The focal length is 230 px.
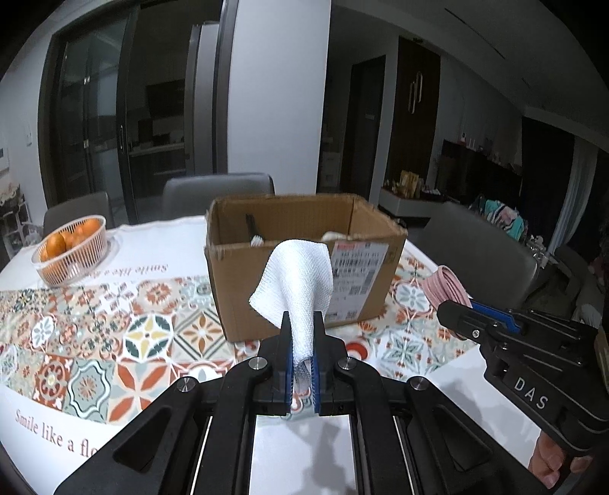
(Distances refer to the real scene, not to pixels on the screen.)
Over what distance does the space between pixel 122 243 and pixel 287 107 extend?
1.18 m

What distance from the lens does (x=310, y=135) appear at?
132.4 centimetres

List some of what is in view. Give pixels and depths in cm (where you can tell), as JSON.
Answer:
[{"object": "table", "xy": [305, 442], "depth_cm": 18.6}, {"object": "pink cloth", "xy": [447, 284]}, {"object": "open cardboard box", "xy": [241, 279], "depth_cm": 23.2}]

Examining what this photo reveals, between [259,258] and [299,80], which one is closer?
[259,258]

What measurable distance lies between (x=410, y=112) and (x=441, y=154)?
2.392 ft

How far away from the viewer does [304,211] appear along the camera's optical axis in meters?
0.36

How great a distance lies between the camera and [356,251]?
0.25 m

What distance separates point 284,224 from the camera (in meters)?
0.37

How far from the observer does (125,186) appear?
1216 millimetres

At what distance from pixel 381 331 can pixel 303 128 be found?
4.377 ft

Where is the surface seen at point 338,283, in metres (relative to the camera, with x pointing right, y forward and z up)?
(0.044, 0.272, -0.028)

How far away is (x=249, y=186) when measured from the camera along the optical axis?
2.214 ft

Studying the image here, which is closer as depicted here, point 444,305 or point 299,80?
point 444,305

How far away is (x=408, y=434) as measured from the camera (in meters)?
0.05

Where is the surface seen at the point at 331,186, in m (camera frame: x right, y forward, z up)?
(0.473, 3.598, 1.154)

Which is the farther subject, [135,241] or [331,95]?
[331,95]

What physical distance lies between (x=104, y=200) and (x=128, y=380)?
25.83 inches

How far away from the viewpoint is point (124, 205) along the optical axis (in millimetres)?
1297
